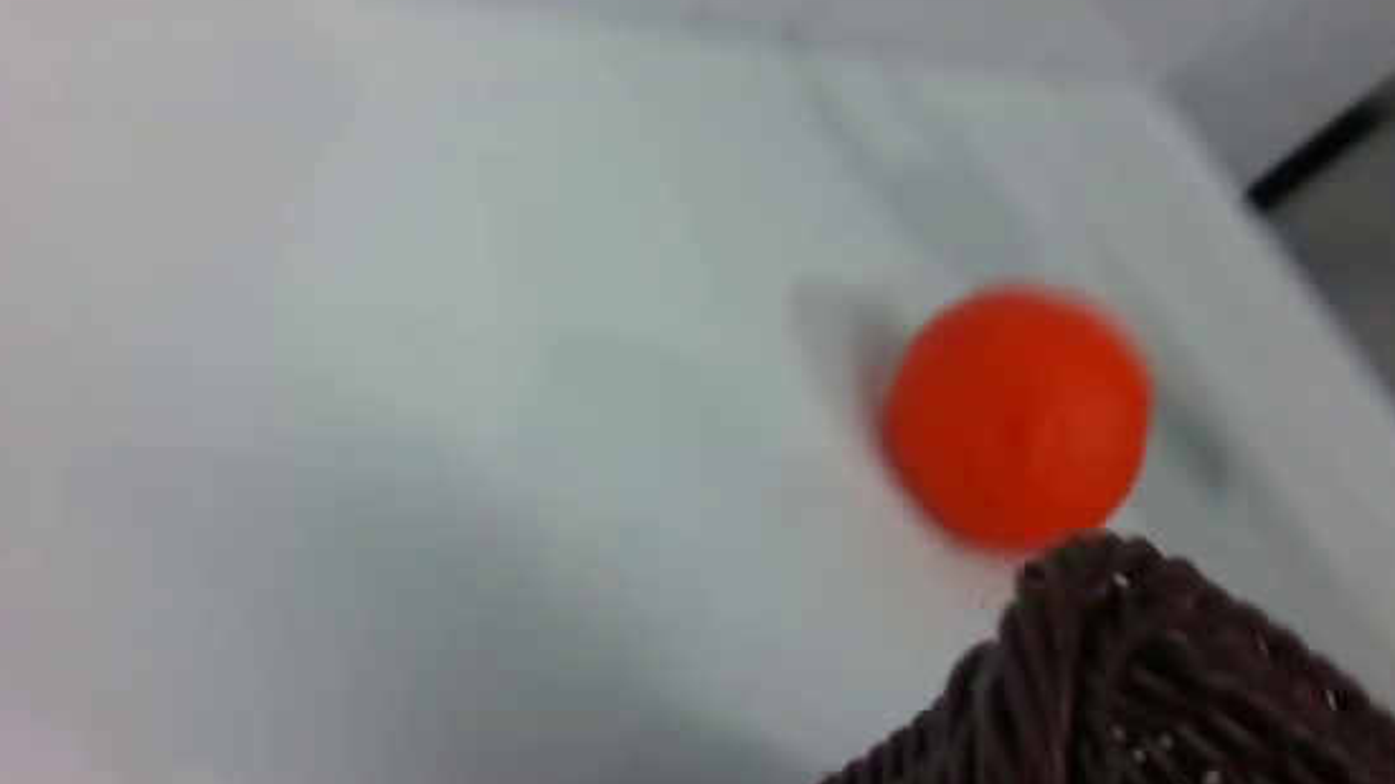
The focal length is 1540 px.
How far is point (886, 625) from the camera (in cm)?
43.3
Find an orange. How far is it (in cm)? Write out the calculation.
Location: (1018, 419)
Edge pixels: (959, 536), (1077, 300)
Apparent size = √((1077 − 959)² + (536 − 300)²) = 264 px
Real size ≈ 8.0 cm
Depth = focal length × real size / apparent size = 1540 × 8.0 / 264 = 46.7 cm
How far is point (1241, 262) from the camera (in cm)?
78.6
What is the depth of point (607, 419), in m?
0.41
